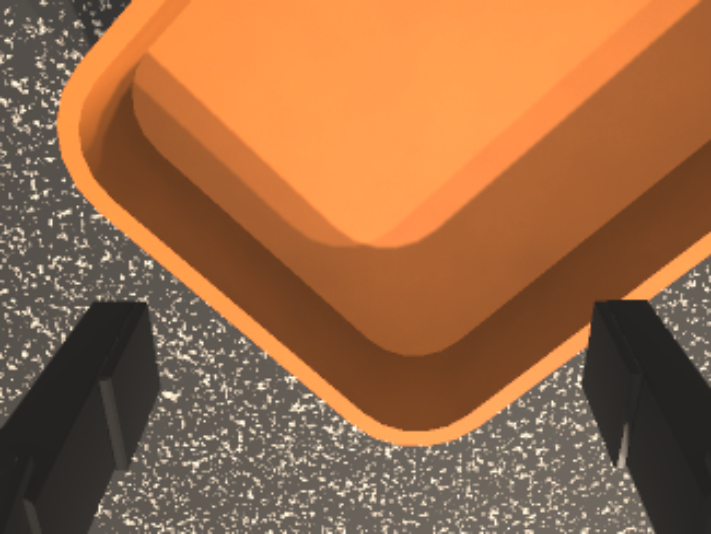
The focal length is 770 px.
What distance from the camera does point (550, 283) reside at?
301mm

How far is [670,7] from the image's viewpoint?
0.265 metres

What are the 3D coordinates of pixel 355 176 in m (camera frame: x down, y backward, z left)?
(-0.035, -0.298, 0.000)

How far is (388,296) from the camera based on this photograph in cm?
31.9

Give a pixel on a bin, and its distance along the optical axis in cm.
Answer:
(469, 68), 27.8 cm

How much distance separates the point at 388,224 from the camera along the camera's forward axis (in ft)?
1.002

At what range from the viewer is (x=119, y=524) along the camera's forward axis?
38.4cm

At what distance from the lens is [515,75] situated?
0.278 metres

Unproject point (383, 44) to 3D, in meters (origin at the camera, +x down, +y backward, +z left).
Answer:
(-0.080, -0.276, -0.010)

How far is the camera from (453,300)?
31.9cm

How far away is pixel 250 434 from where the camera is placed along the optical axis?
357mm
